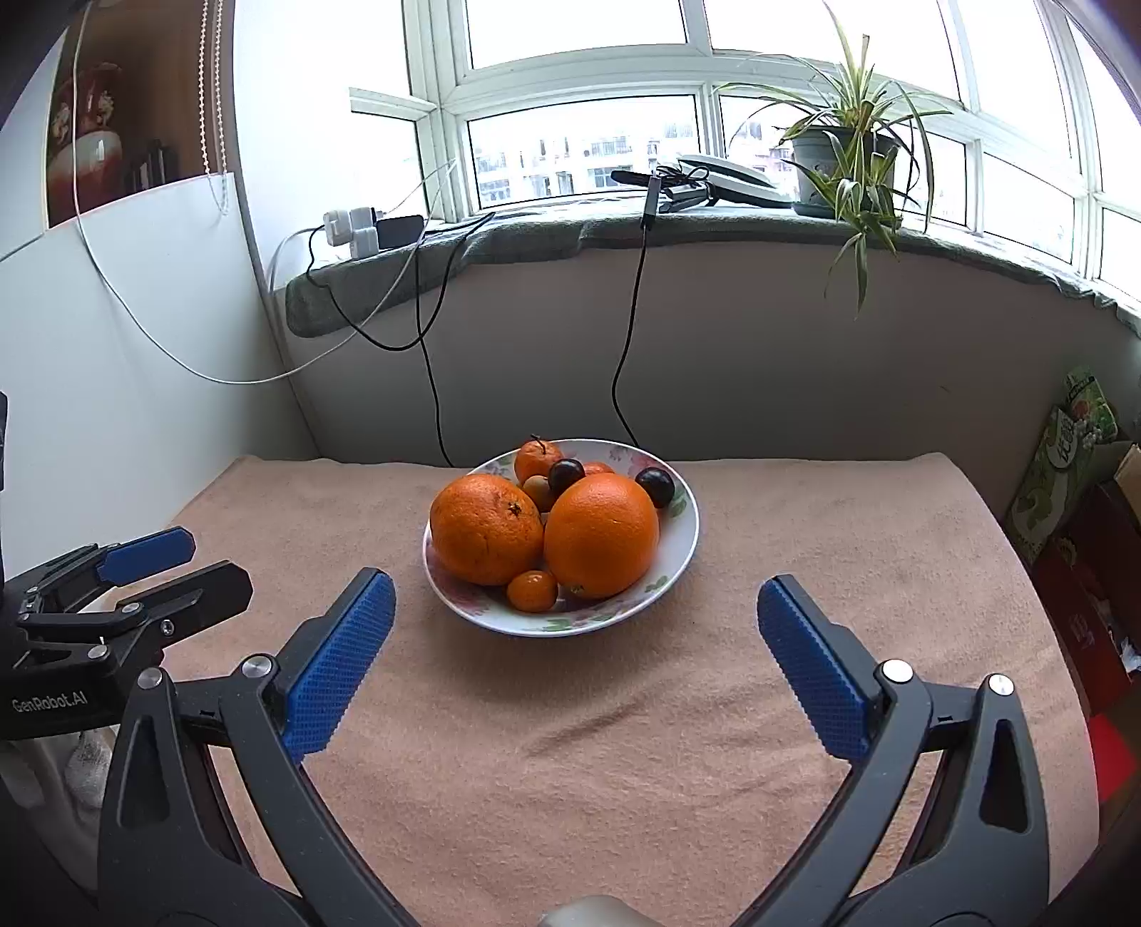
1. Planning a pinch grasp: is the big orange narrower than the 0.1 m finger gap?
Yep
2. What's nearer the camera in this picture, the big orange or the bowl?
The big orange
